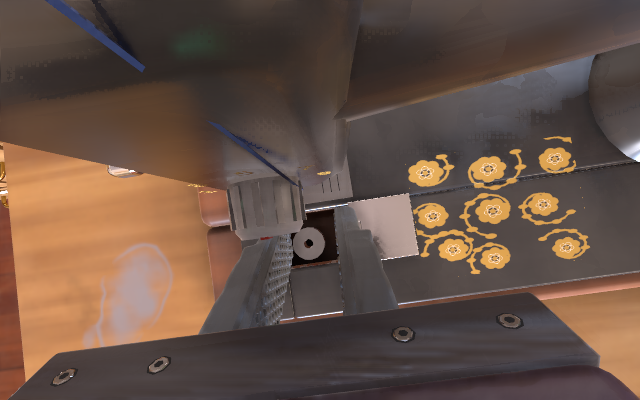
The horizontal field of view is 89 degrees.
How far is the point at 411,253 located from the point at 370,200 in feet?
0.13

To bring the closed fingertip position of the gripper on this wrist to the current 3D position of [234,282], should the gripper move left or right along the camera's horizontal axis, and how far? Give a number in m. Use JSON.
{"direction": "left", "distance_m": 0.027}

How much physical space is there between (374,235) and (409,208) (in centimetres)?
2.7

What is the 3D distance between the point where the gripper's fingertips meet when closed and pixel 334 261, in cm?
3.5

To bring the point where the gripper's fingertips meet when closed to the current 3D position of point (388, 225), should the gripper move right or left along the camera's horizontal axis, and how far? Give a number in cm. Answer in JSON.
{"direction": "right", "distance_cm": 4.6}

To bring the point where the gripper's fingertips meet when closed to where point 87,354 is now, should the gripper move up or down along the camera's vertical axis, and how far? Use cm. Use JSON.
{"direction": "down", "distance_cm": 1.8}

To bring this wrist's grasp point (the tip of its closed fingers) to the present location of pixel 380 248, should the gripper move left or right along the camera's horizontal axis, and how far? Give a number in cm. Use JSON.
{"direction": "right", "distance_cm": 4.1}

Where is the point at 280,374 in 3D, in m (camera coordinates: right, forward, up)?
(-0.007, 0.060, -0.032)

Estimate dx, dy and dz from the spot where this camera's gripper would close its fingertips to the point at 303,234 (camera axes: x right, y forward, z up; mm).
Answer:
(-7, 23, -4)

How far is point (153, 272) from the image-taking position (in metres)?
0.27

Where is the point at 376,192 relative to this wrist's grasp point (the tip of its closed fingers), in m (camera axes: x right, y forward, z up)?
(0.039, 0.017, 0.022)

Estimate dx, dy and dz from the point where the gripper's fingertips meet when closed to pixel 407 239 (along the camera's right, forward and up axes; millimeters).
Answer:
(57, 13, -6)

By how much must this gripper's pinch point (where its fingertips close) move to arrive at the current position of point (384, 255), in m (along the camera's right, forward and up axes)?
(0.043, 0.013, -0.016)

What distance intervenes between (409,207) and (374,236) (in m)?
0.03

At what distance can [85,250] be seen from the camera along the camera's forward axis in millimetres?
276

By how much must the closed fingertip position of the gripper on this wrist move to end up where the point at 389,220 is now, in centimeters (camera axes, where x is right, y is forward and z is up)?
(4.6, 1.4, 0.5)

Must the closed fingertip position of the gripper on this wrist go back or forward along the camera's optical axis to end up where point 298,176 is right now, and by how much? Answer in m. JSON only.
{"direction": "back", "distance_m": 0.088}

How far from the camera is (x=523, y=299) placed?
6.9 centimetres

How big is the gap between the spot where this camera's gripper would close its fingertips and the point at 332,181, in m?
0.04

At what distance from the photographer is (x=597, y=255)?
0.632 ft
